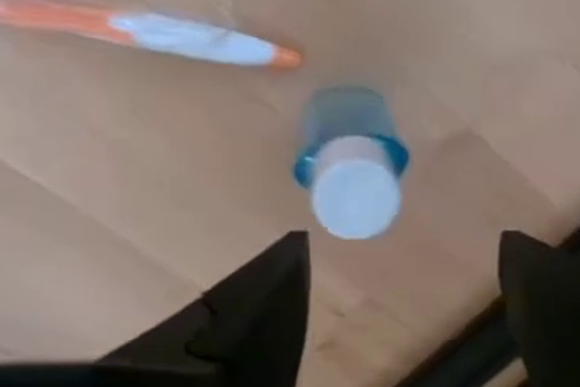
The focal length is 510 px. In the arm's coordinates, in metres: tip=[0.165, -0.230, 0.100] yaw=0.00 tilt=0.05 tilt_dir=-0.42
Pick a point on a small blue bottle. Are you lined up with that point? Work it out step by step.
Small blue bottle: at (353, 160)
Going straight down, the gripper lands at: (399, 205)
Gap right in the picture ≈ -0.011 m
Gap up in the picture ≈ 0.011 m
Picture right, in the arm's axes = (cos(yaw), sin(yaw)) = (cos(0.00), sin(0.00)) = (1.000, 0.000)
Picture up, in the arm's axes = (-sin(yaw), cos(yaw)) = (0.000, 1.000)
Move = gap right * picture right + gap up * picture up = -0.011 * (1.000, 0.000) + 0.011 * (0.000, 1.000) = (-0.011, 0.011) m
Target = tip + move = (0.165, -0.230) + (-0.011, 0.011) = (0.154, -0.219) m
Length of the move = sqrt((-0.011)^2 + 0.011^2) = 0.016 m
Lined up (within 0.02 m)? 0.016 < 0.02, so yes
